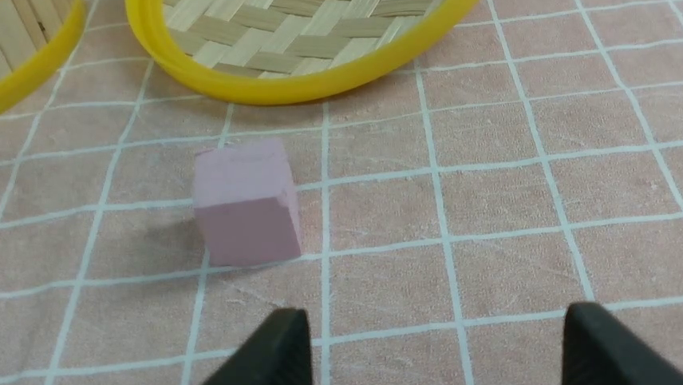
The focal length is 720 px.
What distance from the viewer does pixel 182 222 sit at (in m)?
0.316

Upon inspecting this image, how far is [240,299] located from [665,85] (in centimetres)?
22.3

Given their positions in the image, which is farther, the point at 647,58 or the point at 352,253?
the point at 647,58

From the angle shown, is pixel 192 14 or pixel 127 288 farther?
pixel 192 14

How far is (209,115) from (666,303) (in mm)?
231

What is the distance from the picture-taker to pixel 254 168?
284mm

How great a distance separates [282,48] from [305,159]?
82mm

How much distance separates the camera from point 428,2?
0.365 metres

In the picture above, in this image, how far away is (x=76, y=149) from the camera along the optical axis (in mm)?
363

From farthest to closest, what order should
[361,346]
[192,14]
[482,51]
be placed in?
[192,14]
[482,51]
[361,346]

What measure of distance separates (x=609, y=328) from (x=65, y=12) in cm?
39.8

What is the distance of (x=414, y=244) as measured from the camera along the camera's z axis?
289mm

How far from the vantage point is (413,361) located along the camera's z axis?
251 millimetres

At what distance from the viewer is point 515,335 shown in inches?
9.92

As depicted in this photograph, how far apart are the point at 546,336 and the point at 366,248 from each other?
0.079 m

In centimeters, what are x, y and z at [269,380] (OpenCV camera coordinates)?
(-0.9, 2.4, 9.3)

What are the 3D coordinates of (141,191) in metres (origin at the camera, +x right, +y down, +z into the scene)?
(-0.089, -0.001, 0.334)

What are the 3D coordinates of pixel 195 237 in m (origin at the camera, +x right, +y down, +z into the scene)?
(-0.061, 0.019, 0.309)

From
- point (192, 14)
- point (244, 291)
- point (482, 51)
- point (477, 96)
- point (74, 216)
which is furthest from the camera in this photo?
point (192, 14)

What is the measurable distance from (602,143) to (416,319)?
0.410 feet

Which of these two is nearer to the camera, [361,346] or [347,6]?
[361,346]

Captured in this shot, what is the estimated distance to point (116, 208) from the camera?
32.8 centimetres

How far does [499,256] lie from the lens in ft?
0.913
